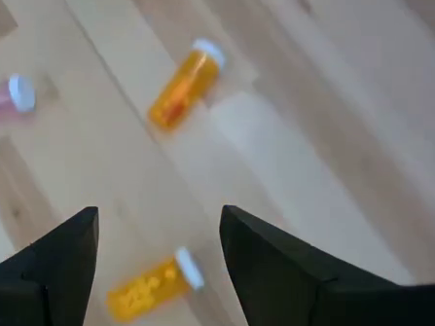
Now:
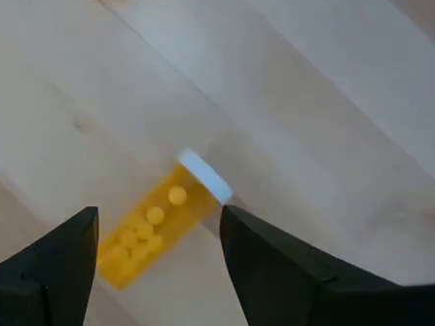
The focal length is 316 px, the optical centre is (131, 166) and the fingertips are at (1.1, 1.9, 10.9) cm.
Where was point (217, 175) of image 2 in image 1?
[196, 269]
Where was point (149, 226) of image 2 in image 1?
[148, 288]
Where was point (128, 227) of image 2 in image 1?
[135, 285]
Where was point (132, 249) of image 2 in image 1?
[134, 300]
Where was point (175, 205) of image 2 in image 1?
[167, 279]
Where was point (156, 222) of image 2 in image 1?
[153, 286]
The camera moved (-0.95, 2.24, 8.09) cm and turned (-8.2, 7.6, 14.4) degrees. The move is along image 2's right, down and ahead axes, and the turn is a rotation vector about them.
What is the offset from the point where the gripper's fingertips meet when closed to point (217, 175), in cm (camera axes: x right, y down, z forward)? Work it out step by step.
Same point in image 1: (196, 269)
Lens distortion: small
Without the rotation = (196, 269) rotated by (8.2, -7.6, -14.4) degrees = (169, 207)
Shift in x = 169 - 217 = -48 px
Pixels from centre = 169 - 131 = 38 px
Depth = (focal length × move right - pixels from centre × move ahead) / shift = (316 × (-0.95) - 38 × 8.09) / (-48) = (-300.2 - 307.42) / (-48) = -607.62 / (-48) = 12.7 cm
Right of the camera = (x - centre x) × depth / focal length = (217 - 131) × 12.7 / 316 = 3.5 cm
Down from the camera = (y - centre y) × depth / focal length = (175 - 166) × 12.7 / 316 = 0.4 cm
Offset = (right, down, depth) - fingertips = (3.5, 0.4, 12.7) - (1.1, 1.9, 10.9) = (2.4, -1.5, 1.8) cm
Between the fingers? no
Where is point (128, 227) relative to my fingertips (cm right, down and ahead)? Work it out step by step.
Same point in image 1: (135, 285)
Lens distortion: small, but the point shifts too little to triangulate reliably
Depth by eye ≈ 13.8 cm
Right of the camera = (x - centre x) × depth / focal length = (128 - 131) × 13.8 / 316 = -0.1 cm
Down from the camera = (y - centre y) × depth / focal length = (227 - 166) × 13.8 / 316 = 2.7 cm
Offset = (right, down, depth) - fingertips = (-0.1, 2.7, 13.8) - (1.1, 1.9, 10.9) = (-1.2, 0.8, 2.9) cm
Between the fingers? no
